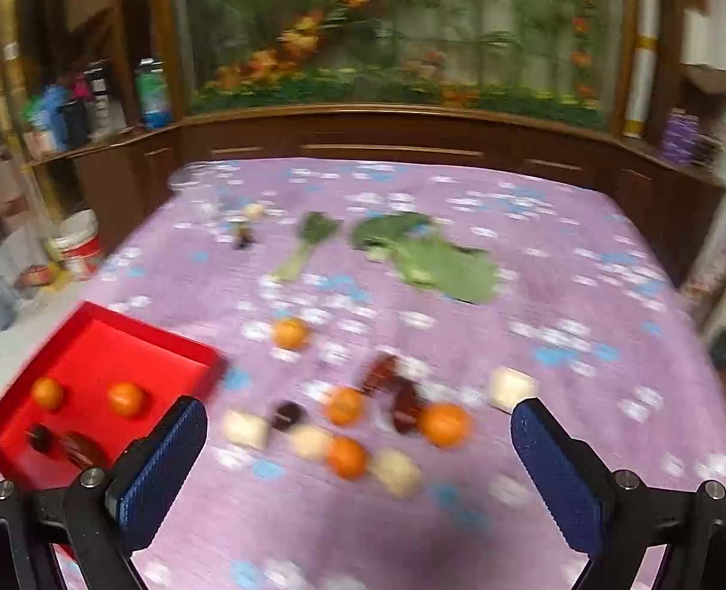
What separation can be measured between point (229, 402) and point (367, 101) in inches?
48.96

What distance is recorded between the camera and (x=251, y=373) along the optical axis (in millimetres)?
331

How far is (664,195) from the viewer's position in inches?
41.11

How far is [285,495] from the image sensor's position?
24.4 cm

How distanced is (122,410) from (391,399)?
247 millimetres

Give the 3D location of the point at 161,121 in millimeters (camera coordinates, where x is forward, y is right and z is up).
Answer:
(1263, -855, 740)

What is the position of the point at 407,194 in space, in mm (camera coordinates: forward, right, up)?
(603, 76, 170)

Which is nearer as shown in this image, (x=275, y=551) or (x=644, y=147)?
(x=275, y=551)

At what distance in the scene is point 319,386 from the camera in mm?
321

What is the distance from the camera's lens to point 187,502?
232 millimetres

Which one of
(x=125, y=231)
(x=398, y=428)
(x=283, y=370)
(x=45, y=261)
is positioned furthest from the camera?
(x=45, y=261)

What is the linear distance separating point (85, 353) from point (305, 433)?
11.67 inches

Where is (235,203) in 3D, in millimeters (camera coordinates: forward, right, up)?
(595, -220, 158)

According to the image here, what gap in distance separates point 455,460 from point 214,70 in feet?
5.19

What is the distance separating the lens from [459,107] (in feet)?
3.91

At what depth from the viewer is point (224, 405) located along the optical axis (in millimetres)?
304

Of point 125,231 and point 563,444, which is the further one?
point 125,231

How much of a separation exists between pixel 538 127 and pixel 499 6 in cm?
49.1

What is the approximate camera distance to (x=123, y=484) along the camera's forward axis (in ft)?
0.20

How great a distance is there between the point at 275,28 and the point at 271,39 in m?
0.04

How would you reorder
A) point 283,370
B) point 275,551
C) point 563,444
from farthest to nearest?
1. point 283,370
2. point 275,551
3. point 563,444

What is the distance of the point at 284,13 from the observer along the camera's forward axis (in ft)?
3.41

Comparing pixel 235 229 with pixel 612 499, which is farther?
pixel 235 229
